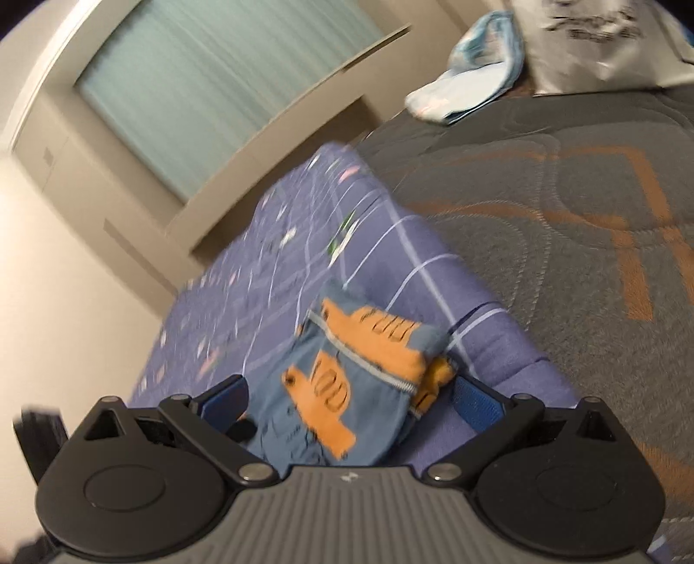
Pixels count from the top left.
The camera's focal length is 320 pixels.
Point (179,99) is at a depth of 167 cm.
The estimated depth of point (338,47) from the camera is 160 cm.
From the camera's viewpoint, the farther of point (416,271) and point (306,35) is point (306,35).
